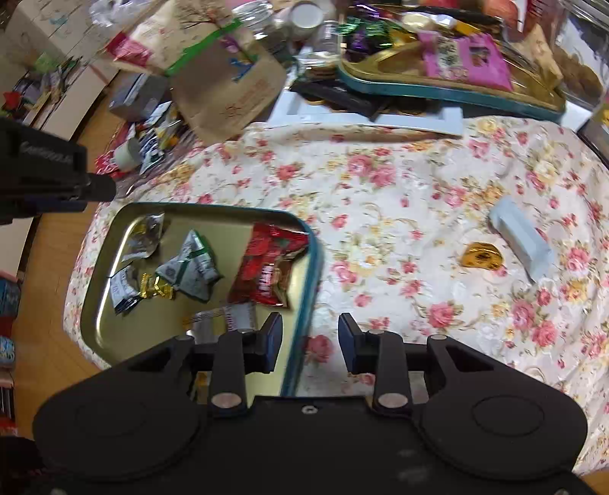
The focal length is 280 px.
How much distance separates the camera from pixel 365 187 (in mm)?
273

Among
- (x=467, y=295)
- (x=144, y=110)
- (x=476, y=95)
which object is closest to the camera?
(x=467, y=295)

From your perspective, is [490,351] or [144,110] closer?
[490,351]

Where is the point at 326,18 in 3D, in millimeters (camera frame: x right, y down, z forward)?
(23, -355, 327)

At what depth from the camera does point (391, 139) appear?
282mm

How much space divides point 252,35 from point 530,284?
0.44 meters

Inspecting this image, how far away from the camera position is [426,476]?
34 mm

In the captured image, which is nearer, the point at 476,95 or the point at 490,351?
the point at 490,351

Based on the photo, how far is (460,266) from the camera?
0.733 feet

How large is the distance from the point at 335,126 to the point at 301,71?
10.1cm

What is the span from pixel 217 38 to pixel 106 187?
10.77 inches

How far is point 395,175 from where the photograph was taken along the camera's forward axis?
26.3 centimetres

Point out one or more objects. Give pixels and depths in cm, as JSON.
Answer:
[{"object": "floral tabletop", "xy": [380, 190], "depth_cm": 26.8}, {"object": "gold-wrapped candy", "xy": [480, 257], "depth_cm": 20.9}, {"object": "pale blue-grey bar", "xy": [520, 239], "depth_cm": 19.6}, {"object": "gold tray", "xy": [114, 232], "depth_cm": 33.1}]

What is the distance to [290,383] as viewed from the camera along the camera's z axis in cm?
21.4

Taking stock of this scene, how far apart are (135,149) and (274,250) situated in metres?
0.32

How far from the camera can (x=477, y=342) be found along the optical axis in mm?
194

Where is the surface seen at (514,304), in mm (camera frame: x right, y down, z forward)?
(173, 47, 195)

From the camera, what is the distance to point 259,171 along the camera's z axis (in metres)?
0.32
